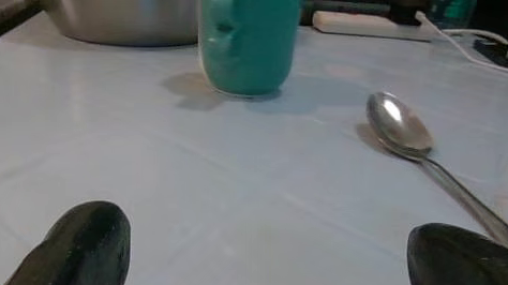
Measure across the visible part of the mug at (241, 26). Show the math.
Real size ≈ 7.4 cm
Edges: (199, 19), (295, 36)
Size in pixels = √((295 - 199)² + (36 - 19)²) = 97 px
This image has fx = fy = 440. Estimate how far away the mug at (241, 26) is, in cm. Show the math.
Depth = focal length · real size / size in pixels = 440 · 7.4 / 97 = 33.6 cm
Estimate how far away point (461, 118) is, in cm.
35.8
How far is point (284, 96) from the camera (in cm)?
36.4
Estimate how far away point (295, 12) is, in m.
0.323
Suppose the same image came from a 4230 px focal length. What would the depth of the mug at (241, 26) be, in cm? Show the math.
Depth = focal length · real size / size in pixels = 4230 · 7.4 / 97 = 322.7 cm
